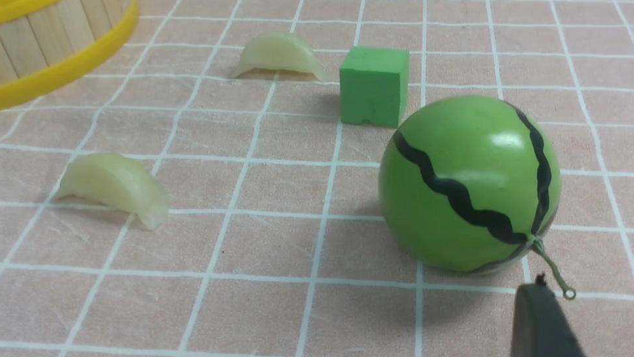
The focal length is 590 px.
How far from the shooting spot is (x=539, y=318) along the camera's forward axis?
9.3 centimetres

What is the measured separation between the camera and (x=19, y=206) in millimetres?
327

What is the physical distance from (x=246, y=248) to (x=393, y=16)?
24.4cm

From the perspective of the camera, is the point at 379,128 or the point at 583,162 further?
the point at 379,128

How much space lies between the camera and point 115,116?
0.380m

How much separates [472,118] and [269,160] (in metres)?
0.142

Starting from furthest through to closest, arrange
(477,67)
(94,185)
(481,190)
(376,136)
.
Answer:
(477,67), (376,136), (94,185), (481,190)

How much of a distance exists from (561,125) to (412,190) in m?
0.159

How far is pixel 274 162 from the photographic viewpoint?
33.8 centimetres

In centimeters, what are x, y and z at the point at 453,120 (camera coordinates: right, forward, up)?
(5.3, 22.9, 2.3)

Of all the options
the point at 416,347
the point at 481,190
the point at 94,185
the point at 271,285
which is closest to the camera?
the point at 481,190

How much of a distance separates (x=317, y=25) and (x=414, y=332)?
10.73 inches

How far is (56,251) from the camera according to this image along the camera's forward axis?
11.79 inches

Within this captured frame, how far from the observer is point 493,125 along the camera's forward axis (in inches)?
8.86

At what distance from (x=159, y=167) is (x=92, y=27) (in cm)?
13.4

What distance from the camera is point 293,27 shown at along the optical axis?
449 mm

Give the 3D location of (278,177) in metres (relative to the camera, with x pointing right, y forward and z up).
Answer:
(-0.021, 0.327, 0.000)

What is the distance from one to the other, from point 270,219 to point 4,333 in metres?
0.124

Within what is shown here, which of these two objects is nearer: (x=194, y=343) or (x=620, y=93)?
(x=194, y=343)

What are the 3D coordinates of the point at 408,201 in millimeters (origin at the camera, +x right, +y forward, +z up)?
(36, 234, -9)

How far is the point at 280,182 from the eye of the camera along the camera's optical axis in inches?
12.75

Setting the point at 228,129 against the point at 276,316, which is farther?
the point at 228,129

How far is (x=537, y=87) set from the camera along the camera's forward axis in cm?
37.2
